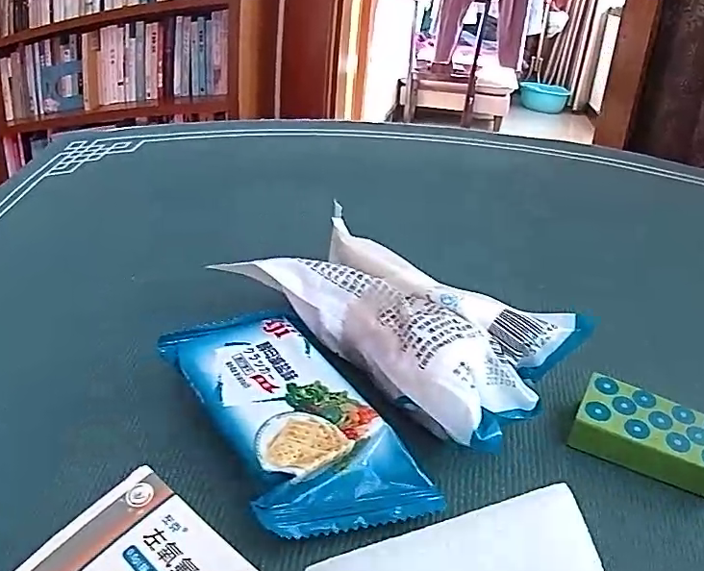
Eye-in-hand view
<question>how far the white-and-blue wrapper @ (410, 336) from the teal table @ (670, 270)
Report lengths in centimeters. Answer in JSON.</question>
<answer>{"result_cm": 20}</answer>
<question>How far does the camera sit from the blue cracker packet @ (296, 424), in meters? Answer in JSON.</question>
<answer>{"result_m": 0.18}</answer>
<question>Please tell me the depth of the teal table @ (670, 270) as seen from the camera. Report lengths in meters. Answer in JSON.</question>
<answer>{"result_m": 0.31}</answer>
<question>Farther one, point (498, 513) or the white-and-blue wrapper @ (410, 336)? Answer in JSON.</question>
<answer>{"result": "white-and-blue wrapper @ (410, 336)"}</answer>
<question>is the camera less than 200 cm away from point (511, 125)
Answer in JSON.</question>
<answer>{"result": false}</answer>
